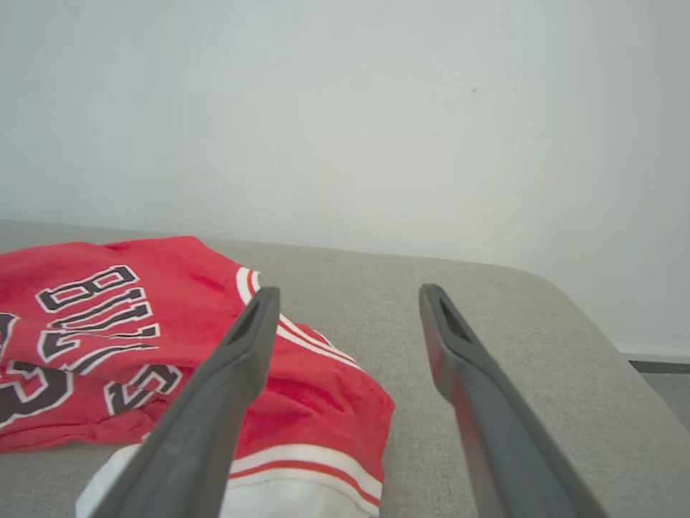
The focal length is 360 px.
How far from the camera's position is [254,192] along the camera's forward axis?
0.600 m

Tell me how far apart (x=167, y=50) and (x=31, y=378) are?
47.3 centimetres

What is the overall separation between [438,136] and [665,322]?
27.39 inches

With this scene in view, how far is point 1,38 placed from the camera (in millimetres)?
490

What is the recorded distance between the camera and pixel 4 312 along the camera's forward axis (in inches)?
9.13

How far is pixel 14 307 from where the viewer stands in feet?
0.806

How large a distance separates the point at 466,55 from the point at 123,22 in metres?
0.488

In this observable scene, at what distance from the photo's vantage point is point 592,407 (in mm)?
277

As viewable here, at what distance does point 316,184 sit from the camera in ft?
1.953

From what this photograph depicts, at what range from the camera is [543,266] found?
677mm

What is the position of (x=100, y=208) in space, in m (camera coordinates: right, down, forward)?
(-0.419, -0.087, 0.611)

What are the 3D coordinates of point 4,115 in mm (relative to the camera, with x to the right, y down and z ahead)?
(-528, -222, 539)

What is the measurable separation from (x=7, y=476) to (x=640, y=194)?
0.869 meters

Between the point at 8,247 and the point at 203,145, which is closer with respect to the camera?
the point at 8,247

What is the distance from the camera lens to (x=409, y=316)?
1.127ft

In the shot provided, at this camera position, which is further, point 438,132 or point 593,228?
point 593,228

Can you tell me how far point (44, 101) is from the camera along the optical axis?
530 millimetres

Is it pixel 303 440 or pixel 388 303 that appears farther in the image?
pixel 388 303

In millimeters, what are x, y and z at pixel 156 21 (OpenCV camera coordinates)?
(-262, -328, 484)

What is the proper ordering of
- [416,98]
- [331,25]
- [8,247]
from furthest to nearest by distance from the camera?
[416,98], [331,25], [8,247]

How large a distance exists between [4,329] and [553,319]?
0.478 metres

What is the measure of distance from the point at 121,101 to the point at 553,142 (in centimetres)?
68.5

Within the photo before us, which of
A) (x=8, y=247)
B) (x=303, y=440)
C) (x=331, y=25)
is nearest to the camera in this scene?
(x=303, y=440)
